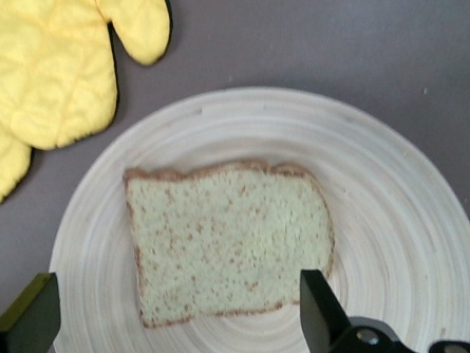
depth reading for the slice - 28.9cm.
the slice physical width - 13.8cm.
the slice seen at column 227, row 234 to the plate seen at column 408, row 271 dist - 13.1cm.
